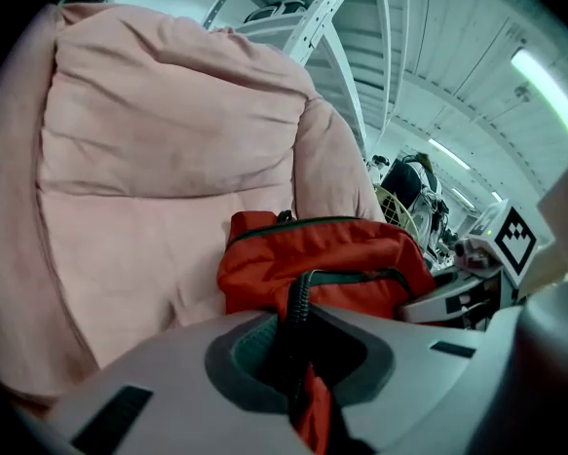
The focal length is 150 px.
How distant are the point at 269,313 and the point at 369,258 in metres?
0.12

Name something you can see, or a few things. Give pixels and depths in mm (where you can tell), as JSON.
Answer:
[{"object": "backpack", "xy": [322, 257]}, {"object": "black zip", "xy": [298, 316], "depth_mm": 87}]

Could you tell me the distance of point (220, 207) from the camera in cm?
18.2

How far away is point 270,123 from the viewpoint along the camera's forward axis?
0.17m

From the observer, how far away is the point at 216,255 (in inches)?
6.96

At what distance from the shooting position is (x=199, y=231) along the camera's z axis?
0.526 feet

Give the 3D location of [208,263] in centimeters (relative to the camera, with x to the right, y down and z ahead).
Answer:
(-9.4, 4.4, 16.9)

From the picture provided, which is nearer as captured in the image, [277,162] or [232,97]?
[232,97]

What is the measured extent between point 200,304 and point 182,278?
4.9 cm

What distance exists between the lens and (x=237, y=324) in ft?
0.23

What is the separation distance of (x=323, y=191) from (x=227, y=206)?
0.554ft

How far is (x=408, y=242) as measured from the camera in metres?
0.14

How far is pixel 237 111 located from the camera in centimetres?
13.0

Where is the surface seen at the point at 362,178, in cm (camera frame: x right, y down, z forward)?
(16.1, -10.1, 27.0)

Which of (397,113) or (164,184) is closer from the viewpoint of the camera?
(164,184)

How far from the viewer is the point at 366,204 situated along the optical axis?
266 mm

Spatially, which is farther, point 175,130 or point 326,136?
point 326,136

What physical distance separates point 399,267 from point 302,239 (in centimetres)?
12.5
